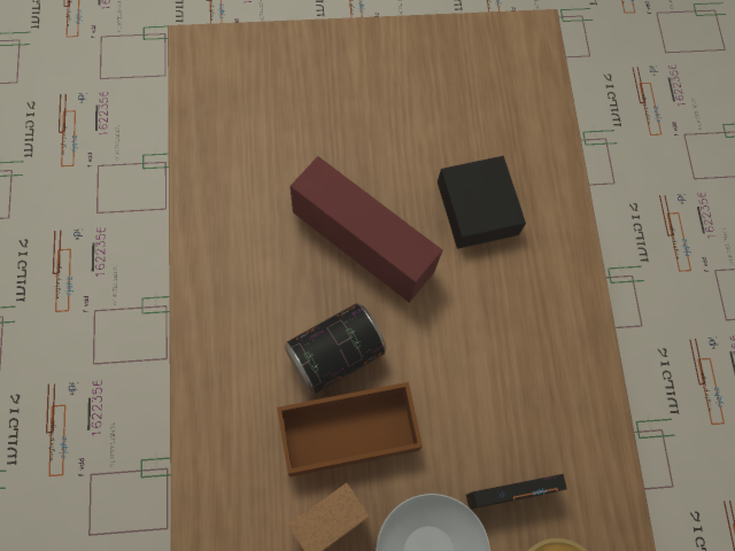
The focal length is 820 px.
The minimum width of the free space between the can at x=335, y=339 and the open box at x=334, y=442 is 9 millimeters.
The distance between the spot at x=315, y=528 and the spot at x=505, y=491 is 232 millimeters.
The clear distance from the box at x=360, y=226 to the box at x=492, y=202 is 47 millimeters.
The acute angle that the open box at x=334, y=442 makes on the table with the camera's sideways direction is 11°.
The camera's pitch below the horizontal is 71°.
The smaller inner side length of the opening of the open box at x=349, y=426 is 70 millimeters.
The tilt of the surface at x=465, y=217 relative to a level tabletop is 0°.
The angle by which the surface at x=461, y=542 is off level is 44°.
